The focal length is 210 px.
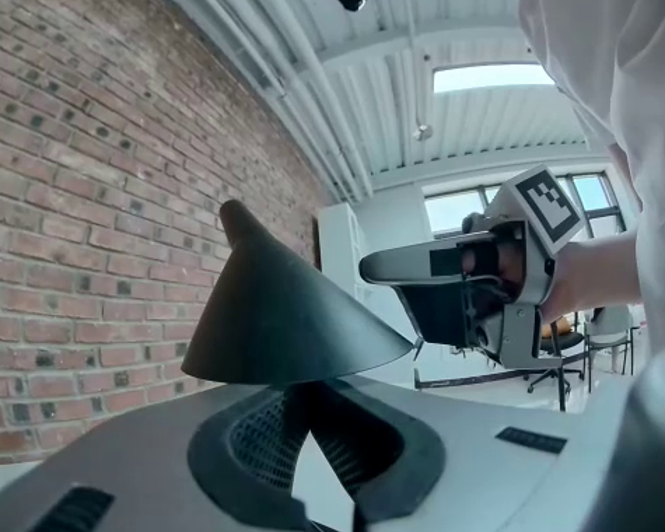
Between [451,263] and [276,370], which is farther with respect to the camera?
[451,263]

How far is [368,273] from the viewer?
17.1 cm

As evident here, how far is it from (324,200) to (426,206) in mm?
1678

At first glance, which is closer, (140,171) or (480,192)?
(140,171)

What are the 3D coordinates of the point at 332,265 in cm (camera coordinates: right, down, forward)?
(0.1, -0.5, 160.5)

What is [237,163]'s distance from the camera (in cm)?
90.2

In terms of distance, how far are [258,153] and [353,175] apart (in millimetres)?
1590

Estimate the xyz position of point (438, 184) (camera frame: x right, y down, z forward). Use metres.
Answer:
(1.477, -1.121, 2.702)

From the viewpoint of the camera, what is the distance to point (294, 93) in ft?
4.025

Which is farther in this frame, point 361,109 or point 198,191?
point 361,109

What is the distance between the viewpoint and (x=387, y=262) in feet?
0.538

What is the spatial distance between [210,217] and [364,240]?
5.859ft

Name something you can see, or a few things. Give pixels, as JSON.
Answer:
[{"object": "cone", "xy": [275, 318]}]

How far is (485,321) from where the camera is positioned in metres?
0.155

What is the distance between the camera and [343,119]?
1521 millimetres

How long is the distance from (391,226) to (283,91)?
6.619 ft

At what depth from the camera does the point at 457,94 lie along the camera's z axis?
1622 millimetres

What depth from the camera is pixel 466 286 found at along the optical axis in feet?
0.593
